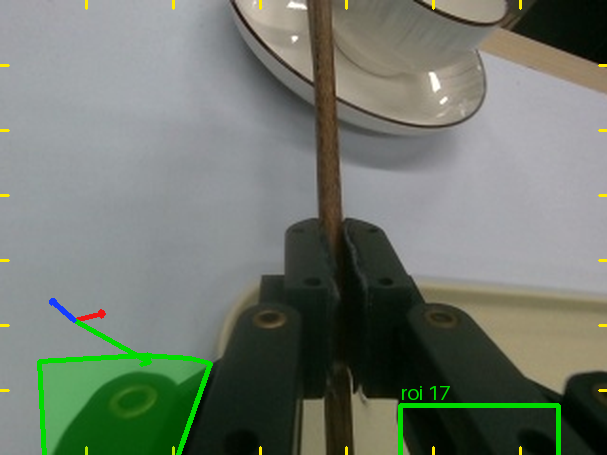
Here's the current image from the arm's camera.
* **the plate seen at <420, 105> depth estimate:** 26.5 cm
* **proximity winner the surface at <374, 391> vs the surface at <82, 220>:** the surface at <374, 391>
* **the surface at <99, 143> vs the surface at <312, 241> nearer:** the surface at <312, 241>
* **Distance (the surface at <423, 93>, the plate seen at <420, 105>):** 1.1 cm
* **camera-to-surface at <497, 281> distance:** 23.1 cm
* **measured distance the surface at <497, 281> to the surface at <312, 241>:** 17.5 cm
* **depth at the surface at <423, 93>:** 27.1 cm
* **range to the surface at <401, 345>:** 7.4 cm
